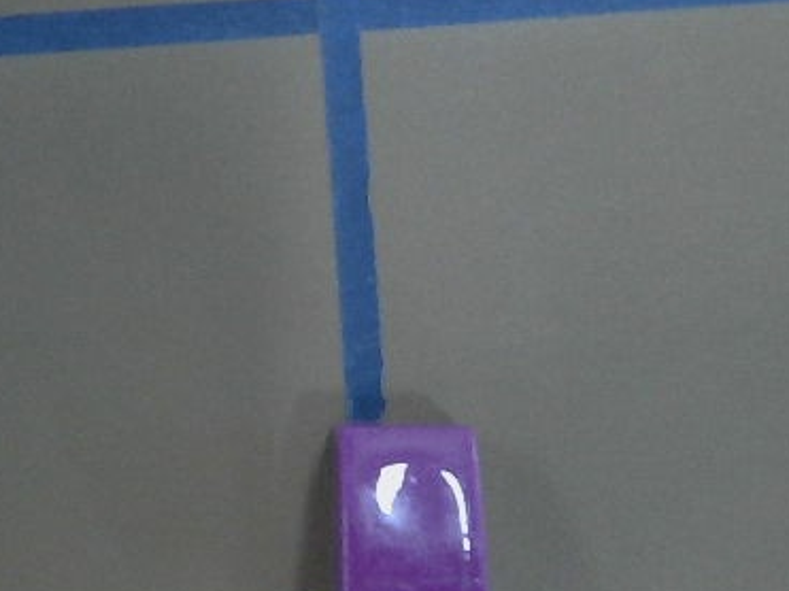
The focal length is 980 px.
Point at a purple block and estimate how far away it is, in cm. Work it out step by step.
Position in the image: (411, 521)
Edge pixels: (340, 584), (483, 580)
Size in the image = sqrt((483 - 340)^2 + (584 - 580)^2) = 143 px
Real size: about 3.0 cm
Depth = focal length * real size / size in the image = 980 * 3.0 / 143 = 20.6 cm
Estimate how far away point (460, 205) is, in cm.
24.1
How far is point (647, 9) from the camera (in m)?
0.245
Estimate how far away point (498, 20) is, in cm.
24.3
